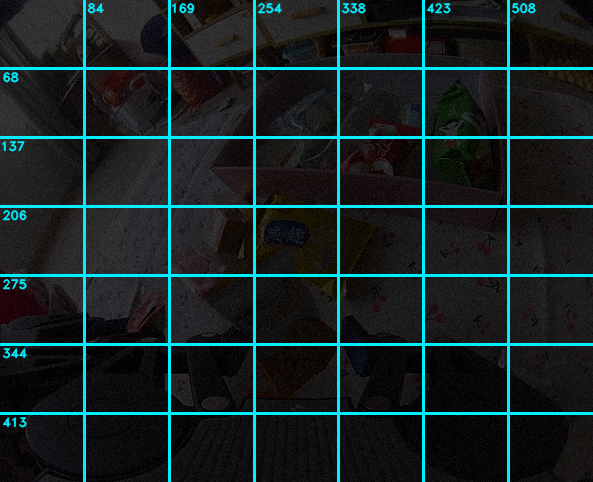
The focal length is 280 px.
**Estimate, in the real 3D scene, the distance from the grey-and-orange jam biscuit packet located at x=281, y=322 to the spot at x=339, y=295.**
Close to 7.9 cm.

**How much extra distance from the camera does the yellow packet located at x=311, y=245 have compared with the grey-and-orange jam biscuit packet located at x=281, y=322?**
Looks like 7.8 cm.

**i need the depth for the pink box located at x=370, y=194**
19.5 cm from the camera.

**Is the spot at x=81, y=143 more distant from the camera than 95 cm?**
yes

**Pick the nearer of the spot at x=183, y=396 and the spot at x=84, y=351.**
Closer: the spot at x=84, y=351

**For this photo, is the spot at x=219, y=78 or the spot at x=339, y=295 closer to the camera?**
It's the spot at x=339, y=295.

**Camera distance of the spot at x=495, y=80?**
The spot at x=495, y=80 sits about 60.2 cm away.

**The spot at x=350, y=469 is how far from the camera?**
3.8 cm, roughly.

